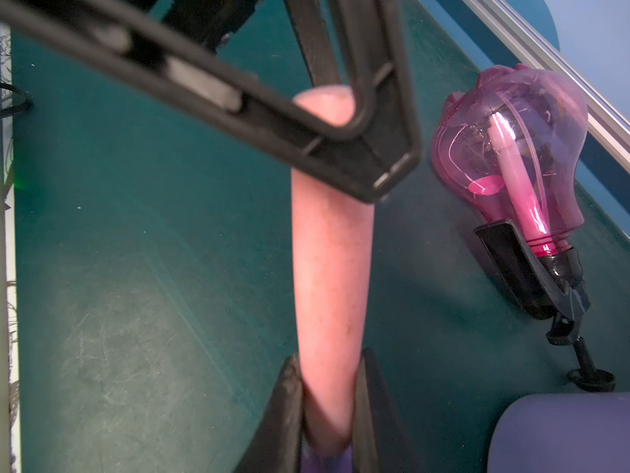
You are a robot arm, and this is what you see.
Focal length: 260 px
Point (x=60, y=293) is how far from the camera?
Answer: about 218 mm
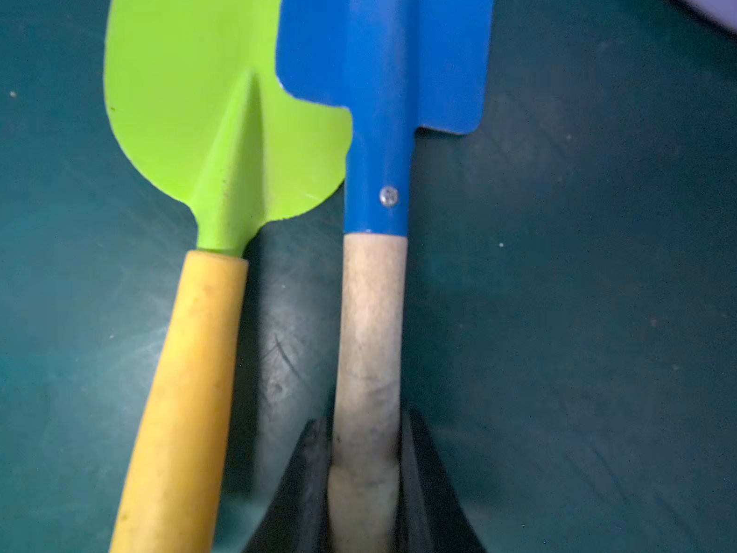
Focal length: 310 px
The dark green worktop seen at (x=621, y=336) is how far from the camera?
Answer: about 106 mm
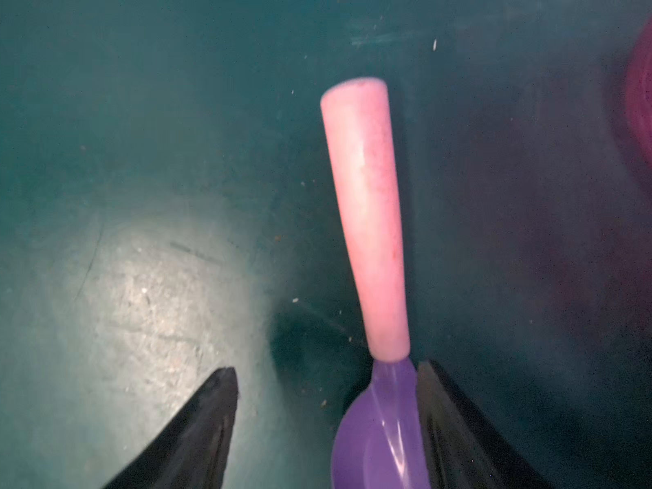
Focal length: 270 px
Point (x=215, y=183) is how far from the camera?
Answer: about 118 mm
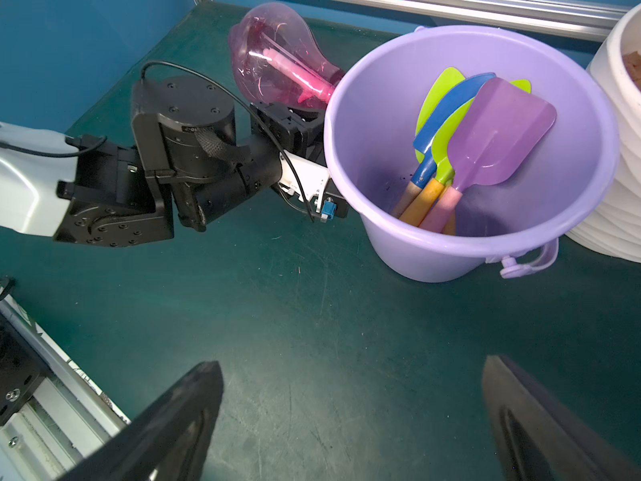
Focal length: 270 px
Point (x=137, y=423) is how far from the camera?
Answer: about 71 mm
